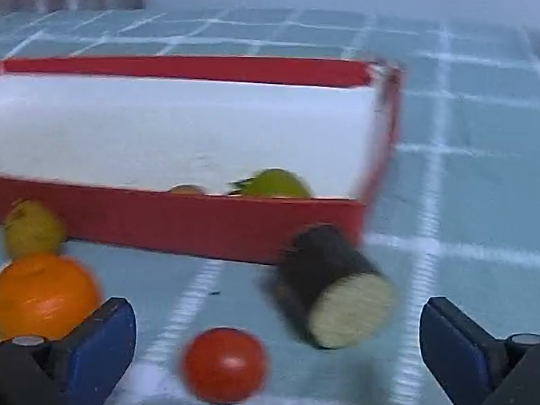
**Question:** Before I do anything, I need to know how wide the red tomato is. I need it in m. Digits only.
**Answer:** 0.029

